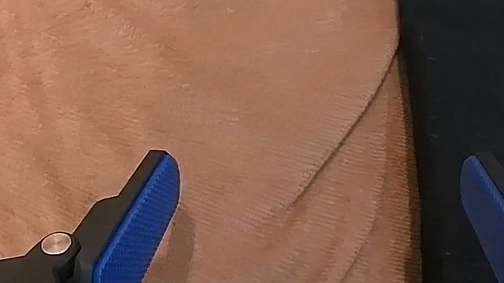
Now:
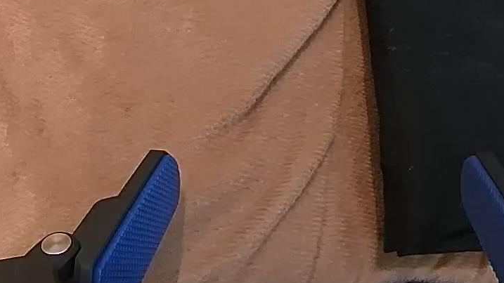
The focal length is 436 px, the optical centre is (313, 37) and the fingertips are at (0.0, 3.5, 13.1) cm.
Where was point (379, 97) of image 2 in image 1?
[420, 176]
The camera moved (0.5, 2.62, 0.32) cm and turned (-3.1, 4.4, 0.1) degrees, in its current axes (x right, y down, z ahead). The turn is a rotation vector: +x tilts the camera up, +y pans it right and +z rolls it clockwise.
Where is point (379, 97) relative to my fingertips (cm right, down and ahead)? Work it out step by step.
Same point in image 1: (420, 176)
Lens distortion: too large to triangulate
Depth by eye ≈ 16.8 cm
Right of the camera = (x − centre x) × depth ÷ focal length = (379 − 313) × 16.8 ÷ 436 = 2.5 cm
Down from the camera = (y − centre y) × depth ÷ focal length = (97 − 37) × 16.8 ÷ 436 = 2.3 cm
From the fingertips = (right, down, depth) − fingertips = (2.5, 2.3, 16.8) − (0.0, 3.5, 13.1) = (2.5, -1.2, 3.7) cm
Is that point where the fingertips would close? no
